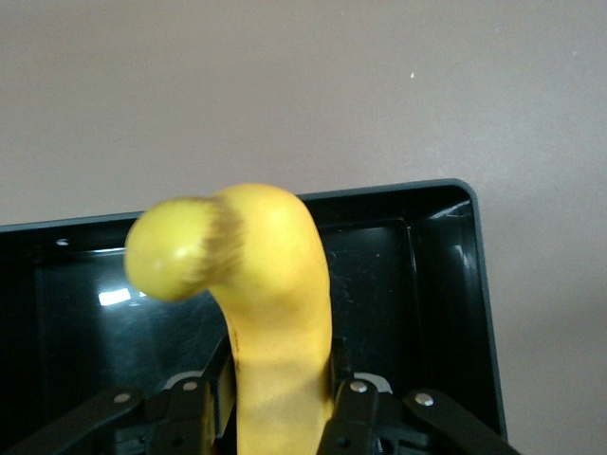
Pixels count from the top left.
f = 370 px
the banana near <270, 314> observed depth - 4.4 inches.
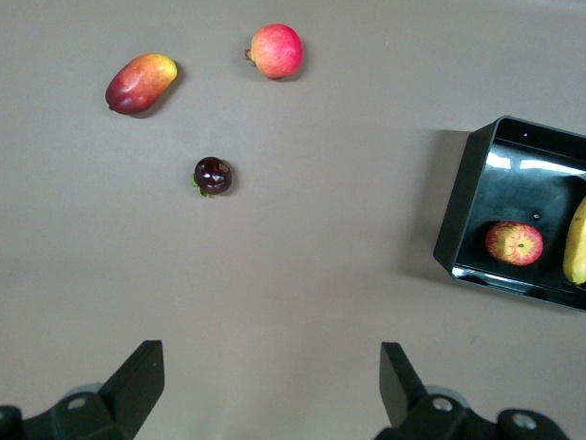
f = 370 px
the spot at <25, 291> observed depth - 25.9 inches.
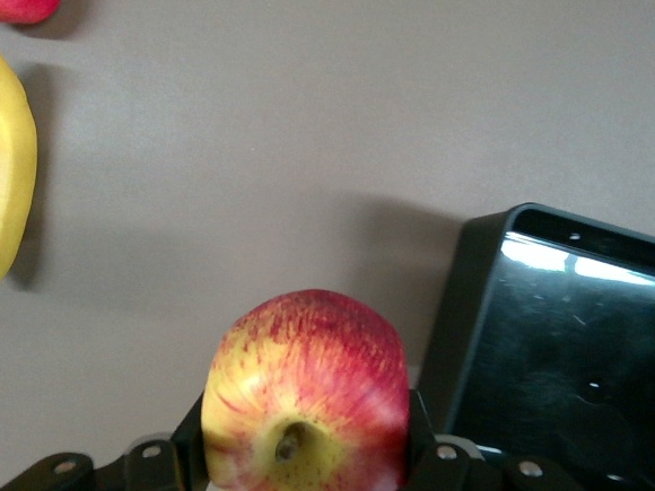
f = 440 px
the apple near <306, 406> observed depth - 4.6 inches.
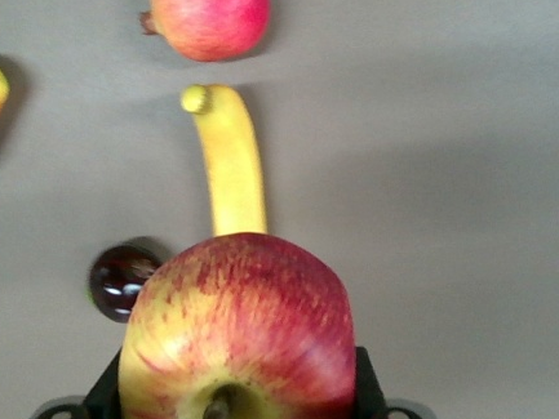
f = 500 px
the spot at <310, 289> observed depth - 5.3 inches.
